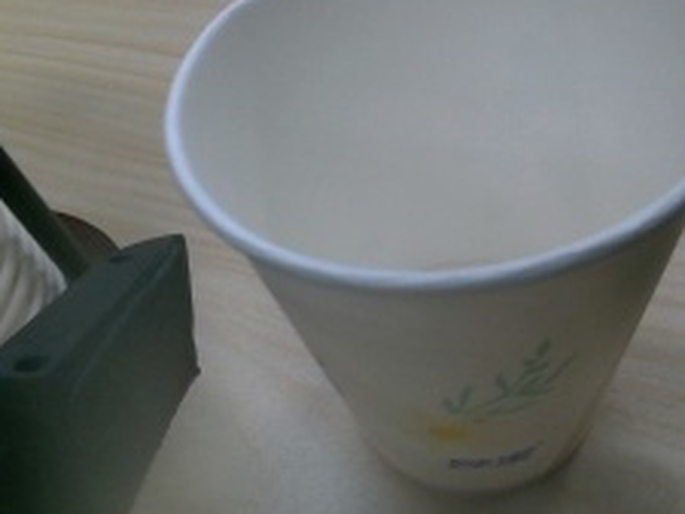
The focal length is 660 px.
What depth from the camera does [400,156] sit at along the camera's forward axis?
131mm

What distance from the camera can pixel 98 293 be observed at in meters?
0.080

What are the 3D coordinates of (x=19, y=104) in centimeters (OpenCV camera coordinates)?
(-11.8, -5.6, 24.9)

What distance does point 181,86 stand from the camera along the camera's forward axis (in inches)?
3.49

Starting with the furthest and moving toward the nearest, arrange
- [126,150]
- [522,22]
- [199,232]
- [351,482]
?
[126,150]
[199,232]
[351,482]
[522,22]

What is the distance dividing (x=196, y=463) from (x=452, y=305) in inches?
3.86

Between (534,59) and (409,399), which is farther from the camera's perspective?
(534,59)

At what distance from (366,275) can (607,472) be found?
3.79 inches

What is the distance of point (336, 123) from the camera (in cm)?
12.0

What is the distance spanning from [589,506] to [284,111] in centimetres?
9.1

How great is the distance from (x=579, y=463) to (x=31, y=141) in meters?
0.201

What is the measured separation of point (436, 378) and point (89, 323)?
0.131 feet

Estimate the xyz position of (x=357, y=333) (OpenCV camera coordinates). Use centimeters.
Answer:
(0.2, 0.8, 7.5)

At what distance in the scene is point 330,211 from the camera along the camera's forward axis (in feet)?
0.417

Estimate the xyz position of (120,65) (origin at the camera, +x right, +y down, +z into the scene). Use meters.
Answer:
(-0.084, -0.073, 0.254)

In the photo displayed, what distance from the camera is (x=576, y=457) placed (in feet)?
0.419

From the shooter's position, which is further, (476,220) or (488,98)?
(476,220)

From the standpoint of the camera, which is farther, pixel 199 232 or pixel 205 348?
pixel 199 232

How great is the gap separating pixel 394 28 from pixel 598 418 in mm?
86

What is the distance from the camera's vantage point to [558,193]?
129 mm

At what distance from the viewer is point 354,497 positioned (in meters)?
0.132

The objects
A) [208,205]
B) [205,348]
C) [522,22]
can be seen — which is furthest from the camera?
[205,348]

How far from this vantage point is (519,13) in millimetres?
111
